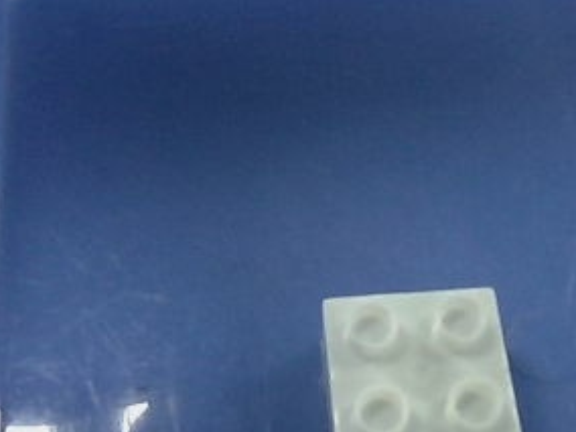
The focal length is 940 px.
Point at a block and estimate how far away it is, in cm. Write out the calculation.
Position in the image: (420, 386)
Edges: (329, 388), (509, 377)
Span in pixels = √((509 − 329)² + (388 − 377)²) = 180 px
Real span ≈ 3.1 cm
Distance = focal length × real span ÷ span in pixels = 940 × 3.1 ÷ 180 = 16.2 cm
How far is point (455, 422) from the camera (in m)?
0.157
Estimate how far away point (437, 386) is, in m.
0.162
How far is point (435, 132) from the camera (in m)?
0.216
